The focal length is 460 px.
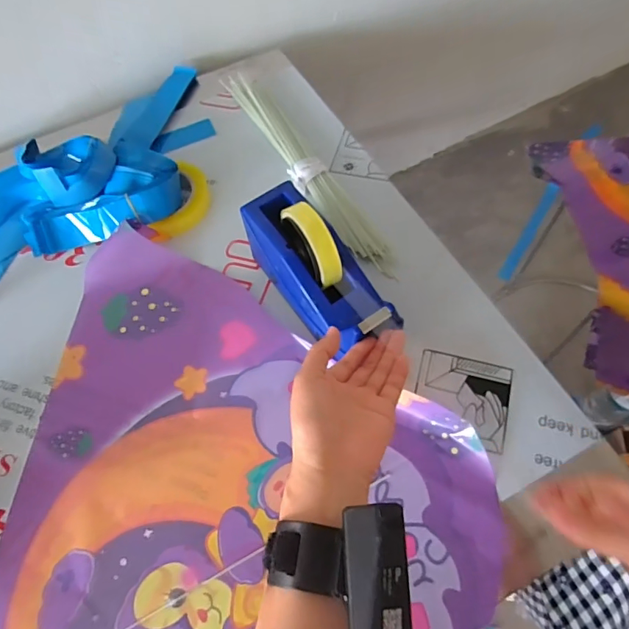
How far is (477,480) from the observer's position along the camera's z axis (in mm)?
436

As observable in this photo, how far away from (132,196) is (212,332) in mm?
199

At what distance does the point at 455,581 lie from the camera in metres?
0.401

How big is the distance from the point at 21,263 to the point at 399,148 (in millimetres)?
971

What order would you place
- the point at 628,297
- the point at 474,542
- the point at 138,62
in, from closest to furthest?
the point at 474,542 < the point at 628,297 < the point at 138,62

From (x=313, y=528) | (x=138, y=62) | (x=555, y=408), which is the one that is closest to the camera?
(x=313, y=528)

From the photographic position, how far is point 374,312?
16.19 inches

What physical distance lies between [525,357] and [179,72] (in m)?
0.668

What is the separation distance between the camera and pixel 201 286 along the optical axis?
558 millimetres

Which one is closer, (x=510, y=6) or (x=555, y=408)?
(x=555, y=408)

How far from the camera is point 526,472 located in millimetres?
438

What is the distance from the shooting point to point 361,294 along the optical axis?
423 mm

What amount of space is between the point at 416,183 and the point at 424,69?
0.913 feet

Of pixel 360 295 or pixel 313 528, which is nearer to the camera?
pixel 313 528

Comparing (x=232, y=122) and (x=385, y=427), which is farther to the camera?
(x=232, y=122)

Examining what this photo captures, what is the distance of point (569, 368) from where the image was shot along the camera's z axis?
1.019m

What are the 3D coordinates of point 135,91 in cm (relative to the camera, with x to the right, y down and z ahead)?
(-29.6, -36.9, 77.0)

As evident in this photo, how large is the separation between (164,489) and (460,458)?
0.289 metres

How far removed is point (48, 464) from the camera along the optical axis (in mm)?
472

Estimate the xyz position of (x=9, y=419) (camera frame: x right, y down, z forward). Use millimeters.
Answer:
(-328, 113, 500)

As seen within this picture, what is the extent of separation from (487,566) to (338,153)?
51.6 centimetres

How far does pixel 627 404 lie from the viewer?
0.801m

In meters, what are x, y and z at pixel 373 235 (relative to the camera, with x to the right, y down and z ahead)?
(0.071, -0.096, 0.560)
